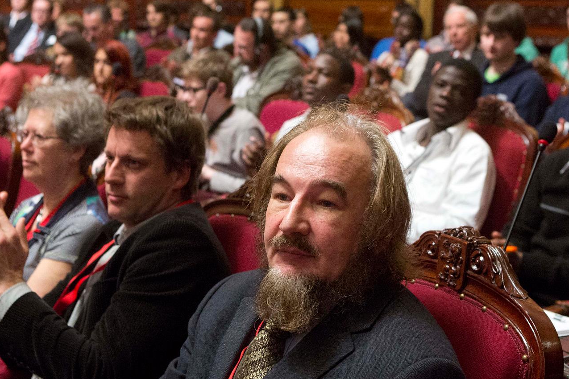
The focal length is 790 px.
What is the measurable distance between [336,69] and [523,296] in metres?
3.03

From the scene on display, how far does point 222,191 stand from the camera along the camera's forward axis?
11.7ft

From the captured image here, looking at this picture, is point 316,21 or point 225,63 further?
point 316,21

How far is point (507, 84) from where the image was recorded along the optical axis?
4430 mm

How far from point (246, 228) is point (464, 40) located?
364cm

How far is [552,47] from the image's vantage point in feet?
25.6

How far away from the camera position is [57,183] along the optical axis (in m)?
2.30

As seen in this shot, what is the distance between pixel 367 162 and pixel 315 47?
6.68 meters

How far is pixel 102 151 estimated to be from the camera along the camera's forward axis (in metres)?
2.47

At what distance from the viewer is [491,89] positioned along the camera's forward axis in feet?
14.8

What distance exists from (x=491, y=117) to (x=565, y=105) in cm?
111

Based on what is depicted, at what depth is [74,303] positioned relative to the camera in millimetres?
1907

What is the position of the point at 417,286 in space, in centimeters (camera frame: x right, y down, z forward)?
(24, 18, 143)

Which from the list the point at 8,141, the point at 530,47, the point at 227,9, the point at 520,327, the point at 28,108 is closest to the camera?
the point at 520,327

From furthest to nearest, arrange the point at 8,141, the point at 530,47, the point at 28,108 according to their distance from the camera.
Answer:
the point at 530,47 → the point at 8,141 → the point at 28,108

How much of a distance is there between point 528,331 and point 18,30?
8.92 m

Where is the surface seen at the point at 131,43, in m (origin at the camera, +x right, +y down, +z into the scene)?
(-1.42, -1.35, 7.36)

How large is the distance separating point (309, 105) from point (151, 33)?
5.61m

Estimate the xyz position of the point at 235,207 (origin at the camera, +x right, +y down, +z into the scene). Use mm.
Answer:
(-125, 47, 2017)

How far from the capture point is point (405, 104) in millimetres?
4525

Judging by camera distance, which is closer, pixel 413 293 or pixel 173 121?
pixel 413 293

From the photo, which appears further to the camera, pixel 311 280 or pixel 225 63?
pixel 225 63

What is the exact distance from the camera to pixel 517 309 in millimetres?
1225
